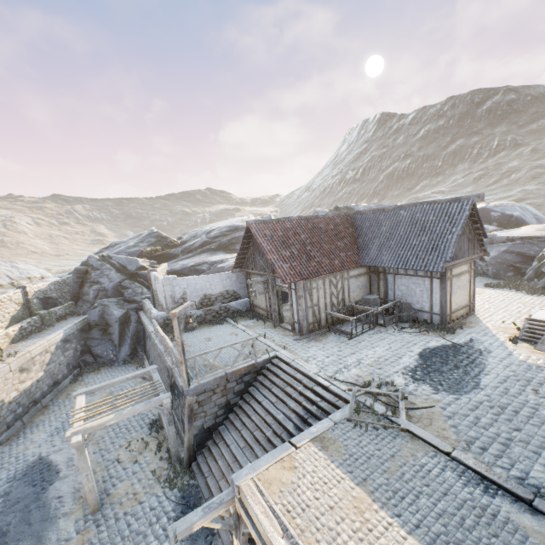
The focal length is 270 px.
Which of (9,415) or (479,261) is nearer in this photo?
(9,415)

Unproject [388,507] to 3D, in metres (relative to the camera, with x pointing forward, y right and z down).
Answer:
(5.38, 2.29, 4.65)

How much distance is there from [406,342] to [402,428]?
5.66 metres

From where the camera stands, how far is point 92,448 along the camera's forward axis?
40.0 feet

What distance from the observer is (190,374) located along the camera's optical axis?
11.2 metres

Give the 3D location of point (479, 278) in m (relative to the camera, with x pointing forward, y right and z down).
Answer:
(21.17, 16.04, 0.50)

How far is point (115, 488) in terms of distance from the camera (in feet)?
33.1

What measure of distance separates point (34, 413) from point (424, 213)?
77.6 feet

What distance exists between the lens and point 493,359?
10047mm

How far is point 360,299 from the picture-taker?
15.4m

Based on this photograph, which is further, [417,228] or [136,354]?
[136,354]

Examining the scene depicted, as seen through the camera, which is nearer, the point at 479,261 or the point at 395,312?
the point at 395,312

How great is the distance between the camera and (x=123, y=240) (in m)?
32.2

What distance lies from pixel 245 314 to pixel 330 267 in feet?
21.5

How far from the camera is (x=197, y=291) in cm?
1738

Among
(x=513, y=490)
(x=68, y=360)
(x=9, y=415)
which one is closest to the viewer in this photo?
(x=513, y=490)

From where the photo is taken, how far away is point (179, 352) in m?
9.98

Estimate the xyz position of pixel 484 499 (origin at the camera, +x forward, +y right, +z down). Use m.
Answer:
(5.36, 4.18, 4.46)

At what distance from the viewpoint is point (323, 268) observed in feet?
46.4

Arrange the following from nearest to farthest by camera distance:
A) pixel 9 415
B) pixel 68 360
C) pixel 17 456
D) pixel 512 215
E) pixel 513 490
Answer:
pixel 513 490, pixel 17 456, pixel 9 415, pixel 68 360, pixel 512 215

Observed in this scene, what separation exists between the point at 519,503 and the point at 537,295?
51.4 feet

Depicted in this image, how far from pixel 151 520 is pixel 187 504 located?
1.15 meters

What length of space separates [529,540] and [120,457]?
1319 cm
